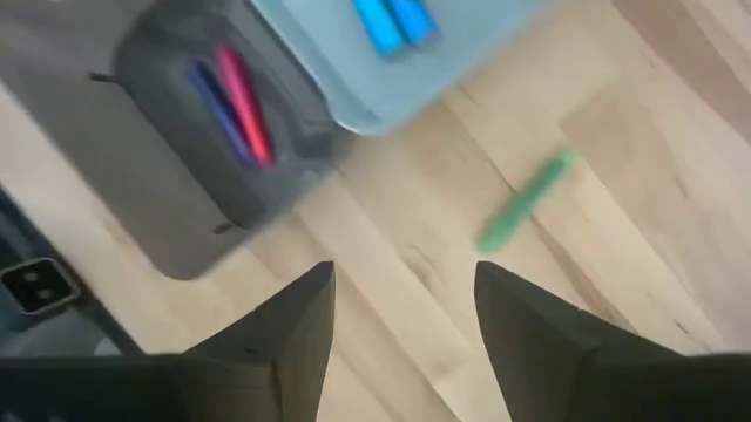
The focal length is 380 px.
1. Which vertical edge of the picture, right or left, is furthest from the dark tray at column 176, row 201?
right
2. Which side of centre, left or right, is the only one the purple marker at column 221, row 111 is present in?
left
3. If this image were projected onto a thin translucent screen, which side of the purple marker at column 221, row 111 would the green marker at column 525, row 201 seem to be on, left or right, to someone standing beside the projector?
right
4. With y measured upward from the image's bottom edge, which of the green marker at column 525, row 201 or the purple marker at column 221, row 111 comes first when sorting by y ascending?
the green marker
5. If the gripper is at the image centre, which way, left or right, must it move in the image to get away from the green marker at column 525, row 201?
left
